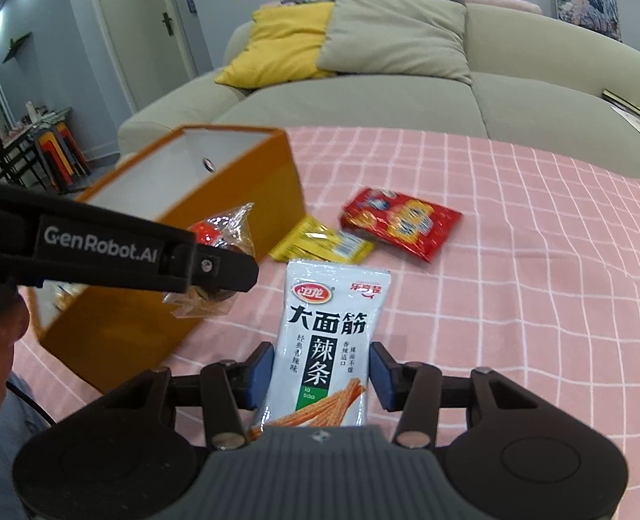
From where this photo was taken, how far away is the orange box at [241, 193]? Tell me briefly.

Its depth is about 11.1 in.

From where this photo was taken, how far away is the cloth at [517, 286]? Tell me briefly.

Its depth is about 10.0 in.

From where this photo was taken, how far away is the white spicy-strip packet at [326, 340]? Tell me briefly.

Its depth is about 5.7 in.

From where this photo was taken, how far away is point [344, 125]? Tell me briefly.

Its depth is about 22.5 in.

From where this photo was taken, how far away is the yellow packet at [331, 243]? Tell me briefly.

Its depth is about 12.5 in.

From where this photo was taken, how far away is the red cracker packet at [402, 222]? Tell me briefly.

Its depth is about 12.2 in.

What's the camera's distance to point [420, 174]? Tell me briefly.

Somewhere near 16.0 in.

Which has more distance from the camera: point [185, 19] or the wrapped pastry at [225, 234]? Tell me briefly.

Point [185, 19] is the more distant one.

